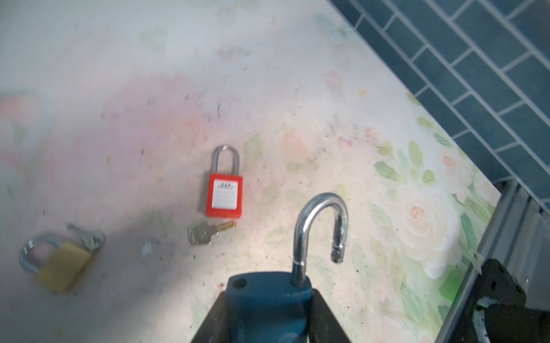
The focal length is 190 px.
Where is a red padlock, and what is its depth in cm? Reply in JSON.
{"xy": [224, 206], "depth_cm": 21.5}
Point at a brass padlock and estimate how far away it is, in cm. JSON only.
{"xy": [58, 273], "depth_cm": 17.1}
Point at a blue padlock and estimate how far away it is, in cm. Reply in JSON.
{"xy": [268, 298], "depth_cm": 7.9}
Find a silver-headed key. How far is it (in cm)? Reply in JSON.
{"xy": [199, 235], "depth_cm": 21.7}
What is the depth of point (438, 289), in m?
0.277
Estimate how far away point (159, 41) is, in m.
0.288
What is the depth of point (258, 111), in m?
0.293
